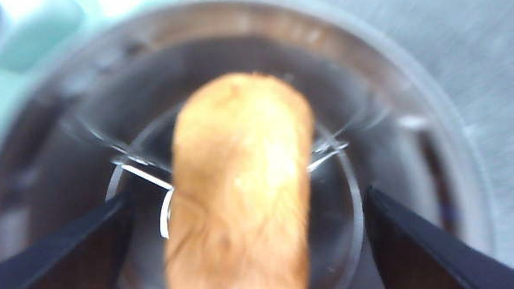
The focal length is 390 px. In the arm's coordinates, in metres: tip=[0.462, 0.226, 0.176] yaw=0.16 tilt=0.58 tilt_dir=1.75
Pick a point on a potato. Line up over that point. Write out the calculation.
Potato: pixel (237, 247)
Spot straight below the gripper: (252, 201)
Offset right in the picture ≈ -0.004 m
Offset up in the picture ≈ -0.014 m
Picture right, in the arm's axes = (cos(yaw), sin(yaw)) = (cos(0.16), sin(0.16)) = (0.987, 0.159)
Picture up, in the arm's axes = (-sin(yaw), cos(yaw)) = (-0.159, 0.987)
Move = offset right × picture right + offset up × picture up = -0.004 × (0.987, 0.159) + (-0.014) × (-0.159, 0.987) = (-0.002, -0.014) m
Target = tip + move = (0.462, 0.226) + (-0.002, -0.014) = (0.460, 0.212) m
Length of the move = √((-0.002)² + (-0.014)²) = 0.014 m
Lined up before moving (within 0.02 m)? 0.014 < 0.02, so yes
